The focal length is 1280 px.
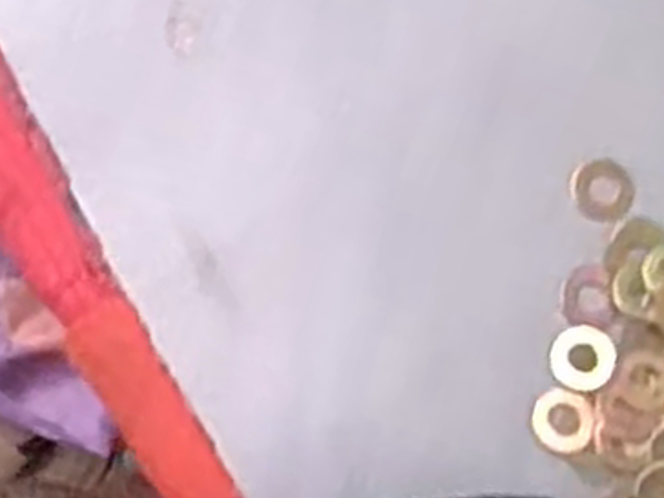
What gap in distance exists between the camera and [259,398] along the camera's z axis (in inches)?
13.06

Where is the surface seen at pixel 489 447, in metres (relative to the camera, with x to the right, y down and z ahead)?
(0.041, 0.052, 0.334)

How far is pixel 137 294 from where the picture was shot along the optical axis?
333mm

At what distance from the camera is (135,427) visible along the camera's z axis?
0.34 m

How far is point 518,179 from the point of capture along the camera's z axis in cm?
35.0

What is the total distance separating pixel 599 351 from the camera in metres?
0.34

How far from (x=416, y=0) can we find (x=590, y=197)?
0.237ft

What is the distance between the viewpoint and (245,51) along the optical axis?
0.34m

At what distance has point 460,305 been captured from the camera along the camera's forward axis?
0.34 m

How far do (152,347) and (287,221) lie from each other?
48 mm

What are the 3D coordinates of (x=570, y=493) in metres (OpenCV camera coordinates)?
(0.061, 0.063, 0.332)

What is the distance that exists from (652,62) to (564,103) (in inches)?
1.05

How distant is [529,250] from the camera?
346 mm

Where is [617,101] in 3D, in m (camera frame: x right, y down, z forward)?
(0.079, -0.041, 0.354)

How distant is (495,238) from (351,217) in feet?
0.13

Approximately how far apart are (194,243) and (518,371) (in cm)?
9.2

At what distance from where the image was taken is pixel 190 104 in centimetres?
34.2

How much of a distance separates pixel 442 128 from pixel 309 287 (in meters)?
0.06
